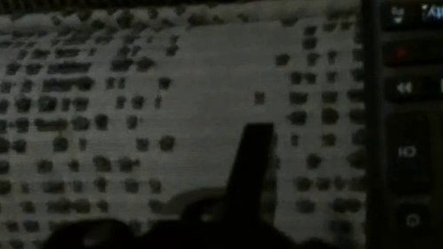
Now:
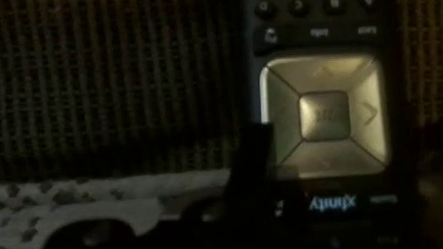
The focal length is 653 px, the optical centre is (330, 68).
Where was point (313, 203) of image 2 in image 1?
[431, 11]
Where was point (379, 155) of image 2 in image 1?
out of view
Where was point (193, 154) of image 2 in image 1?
out of view
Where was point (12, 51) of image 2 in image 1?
out of view
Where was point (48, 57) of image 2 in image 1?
out of view
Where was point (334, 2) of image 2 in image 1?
out of view
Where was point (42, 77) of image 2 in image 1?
out of view
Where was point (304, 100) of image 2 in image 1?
out of view
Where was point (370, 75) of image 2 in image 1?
out of view
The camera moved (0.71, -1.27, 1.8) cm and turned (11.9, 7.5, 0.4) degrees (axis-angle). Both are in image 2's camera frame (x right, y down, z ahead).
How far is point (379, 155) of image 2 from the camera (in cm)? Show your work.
In image 1: out of view, so can't triangulate
Estimated depth ≈ 16.6 cm
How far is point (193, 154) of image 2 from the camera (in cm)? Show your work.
In image 1: out of view, so can't triangulate
Estimated depth ≈ 23.7 cm
